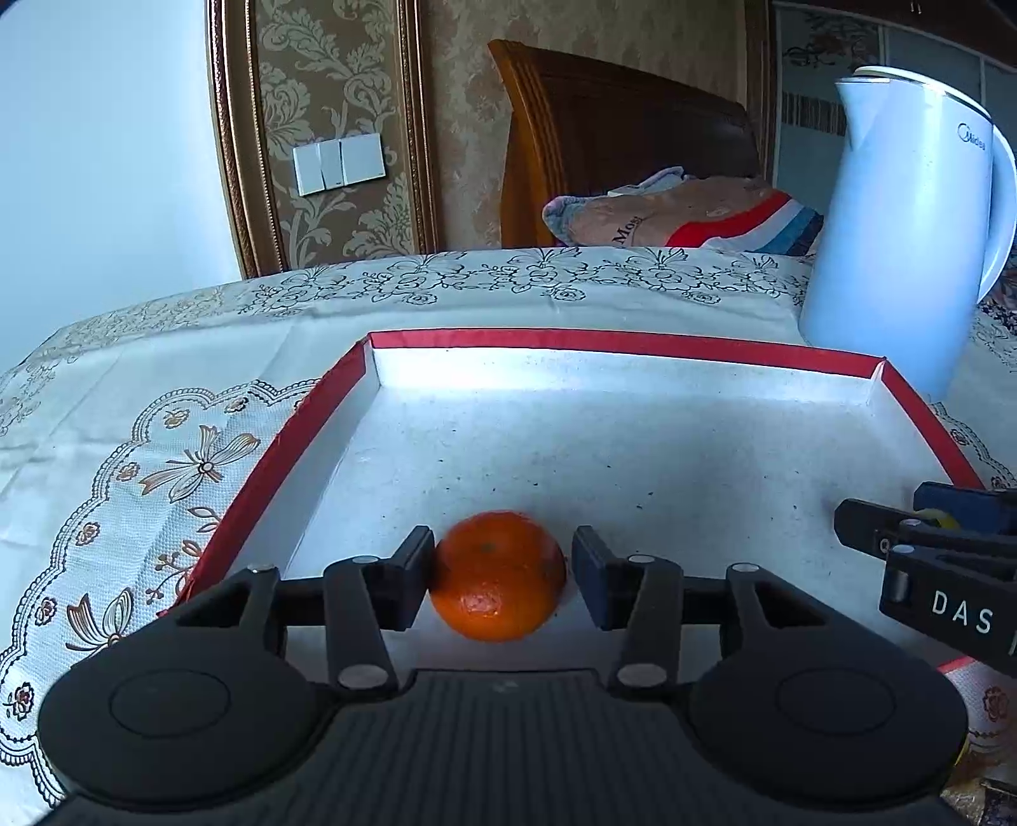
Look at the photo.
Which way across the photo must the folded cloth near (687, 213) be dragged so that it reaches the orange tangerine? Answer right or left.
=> left
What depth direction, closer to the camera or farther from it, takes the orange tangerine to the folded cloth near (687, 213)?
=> farther
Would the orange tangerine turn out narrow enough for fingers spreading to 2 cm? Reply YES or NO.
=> NO
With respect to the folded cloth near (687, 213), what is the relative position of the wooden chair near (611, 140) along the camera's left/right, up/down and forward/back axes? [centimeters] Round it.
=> 14 cm to the left, 27 cm up, 12 cm forward
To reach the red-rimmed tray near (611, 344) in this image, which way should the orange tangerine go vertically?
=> up
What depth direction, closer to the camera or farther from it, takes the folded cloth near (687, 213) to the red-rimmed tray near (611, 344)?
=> closer
